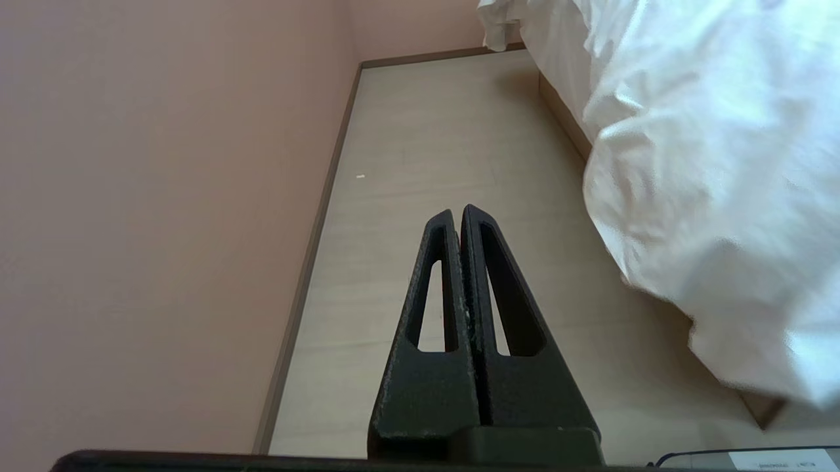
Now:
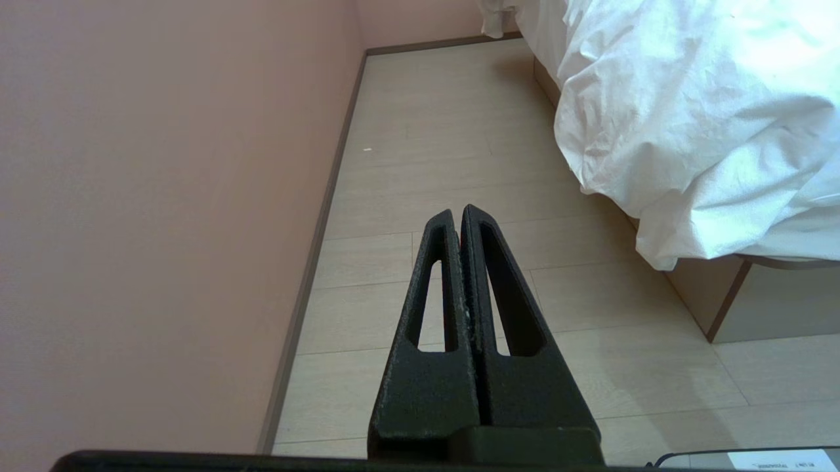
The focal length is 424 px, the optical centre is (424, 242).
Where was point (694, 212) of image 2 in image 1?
[792, 335]
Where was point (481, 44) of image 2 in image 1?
[482, 56]
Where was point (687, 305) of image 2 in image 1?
hidden
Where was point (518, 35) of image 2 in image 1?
[522, 48]
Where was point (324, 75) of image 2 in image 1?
[312, 98]
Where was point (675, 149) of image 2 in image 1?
[767, 251]
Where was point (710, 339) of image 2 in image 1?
[762, 426]
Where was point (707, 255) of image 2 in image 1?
[812, 397]
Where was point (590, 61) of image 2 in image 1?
[633, 111]
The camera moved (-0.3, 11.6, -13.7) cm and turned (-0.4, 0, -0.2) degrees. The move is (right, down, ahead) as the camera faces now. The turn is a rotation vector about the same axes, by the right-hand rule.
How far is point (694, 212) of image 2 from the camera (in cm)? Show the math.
Same point in image 1: (792, 335)
Lens distortion: small
Without the rotation = (792, 335) rotated by (0.4, 0, 0.2) degrees = (791, 333)
Shift in y = 333 − 212 = 121 px
Pixels from centre = 333 − 242 = 91 px
Depth = (focal length × move down − pixels from centre × move ahead) / shift = (424 × 11.6 − 91 × (-13.7)) / 121 = (4918.4 − (-1246.7)) / 121 = 6165.1 / 121 = 51.0 cm
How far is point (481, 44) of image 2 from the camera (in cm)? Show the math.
Same point in image 1: (482, 56)
Lens distortion: small
Without the rotation = (482, 56) rotated by (0.4, 0, 0.2) degrees = (483, 53)
Shift in y = 53 − 44 = 9 px, too small to triangulate
Estimated depth ≈ 244.6 cm
